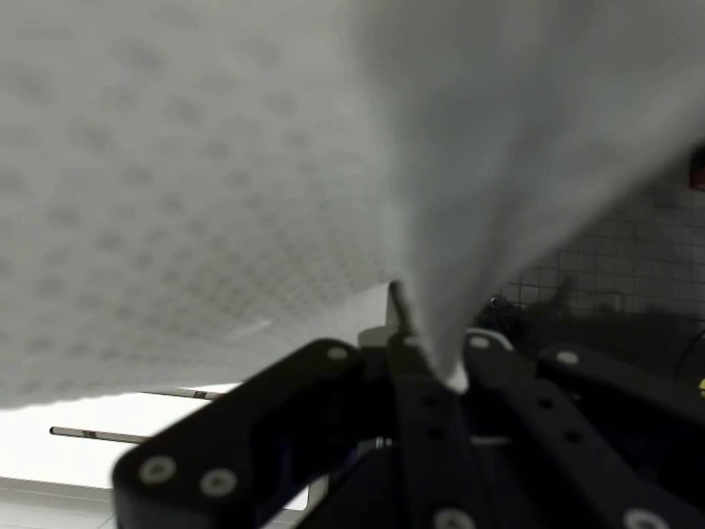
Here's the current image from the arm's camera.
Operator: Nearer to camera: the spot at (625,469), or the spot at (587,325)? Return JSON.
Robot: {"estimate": "spot at (625,469)"}
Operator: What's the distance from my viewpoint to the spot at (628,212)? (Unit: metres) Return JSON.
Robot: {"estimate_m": 1.66}
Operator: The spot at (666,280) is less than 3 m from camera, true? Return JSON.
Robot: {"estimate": true}
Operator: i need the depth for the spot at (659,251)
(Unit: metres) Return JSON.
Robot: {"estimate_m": 1.65}
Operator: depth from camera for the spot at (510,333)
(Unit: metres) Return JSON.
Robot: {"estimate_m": 1.55}
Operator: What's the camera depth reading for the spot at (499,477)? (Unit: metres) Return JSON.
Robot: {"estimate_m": 0.09}
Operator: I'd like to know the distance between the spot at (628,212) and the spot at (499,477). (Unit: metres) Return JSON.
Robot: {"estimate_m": 1.78}
